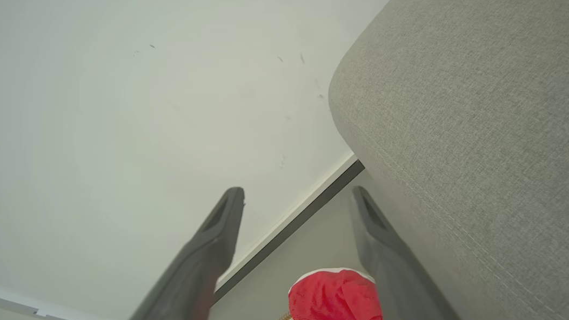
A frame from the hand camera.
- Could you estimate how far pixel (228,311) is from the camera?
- 0.915 m
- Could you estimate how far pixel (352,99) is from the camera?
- 0.379 m
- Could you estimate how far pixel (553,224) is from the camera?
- 0.127 m
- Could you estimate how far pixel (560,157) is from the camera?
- 0.135 m
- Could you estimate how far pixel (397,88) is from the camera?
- 0.288 m
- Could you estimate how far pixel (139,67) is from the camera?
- 0.588 m
